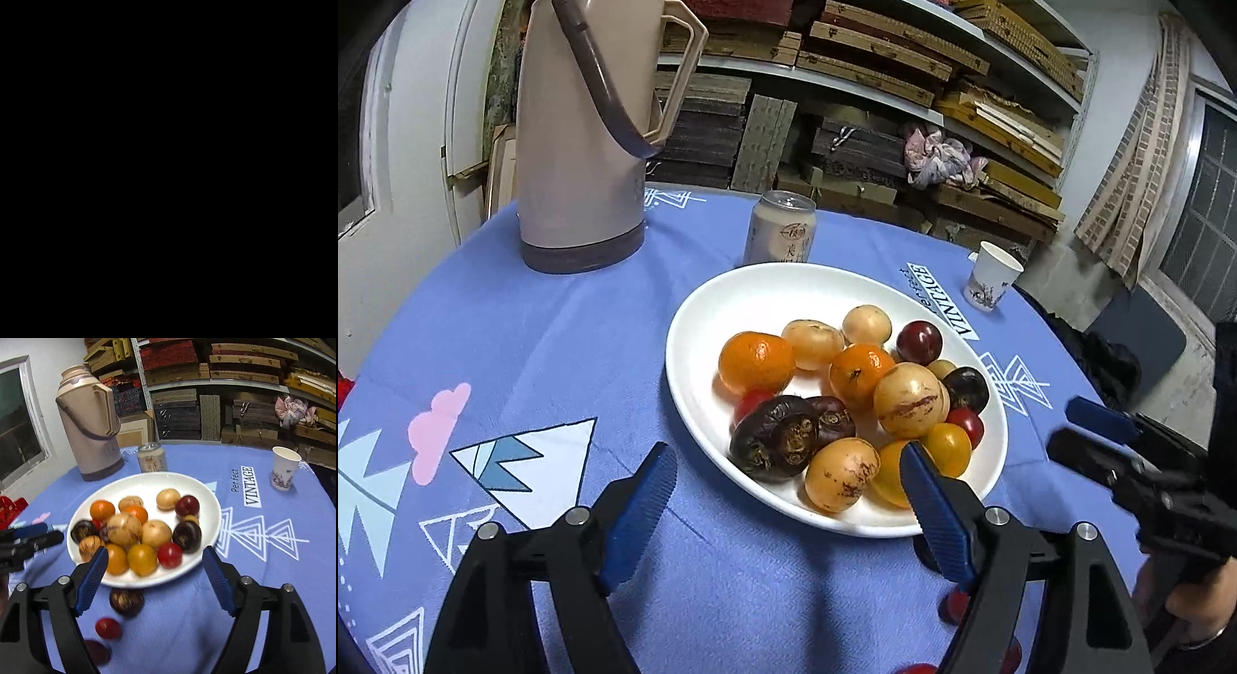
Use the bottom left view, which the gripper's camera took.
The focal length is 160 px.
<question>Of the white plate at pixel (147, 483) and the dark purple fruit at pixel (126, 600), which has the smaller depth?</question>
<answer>The dark purple fruit</answer>
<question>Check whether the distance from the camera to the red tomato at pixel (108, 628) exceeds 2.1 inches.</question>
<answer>Yes</answer>
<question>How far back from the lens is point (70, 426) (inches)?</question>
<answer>Around 14 inches</answer>
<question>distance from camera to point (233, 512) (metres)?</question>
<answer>Around 0.27 metres</answer>
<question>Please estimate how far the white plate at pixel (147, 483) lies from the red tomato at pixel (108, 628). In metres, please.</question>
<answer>Around 0.29 metres</answer>
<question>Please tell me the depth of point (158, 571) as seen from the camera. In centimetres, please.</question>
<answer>Around 19 centimetres</answer>
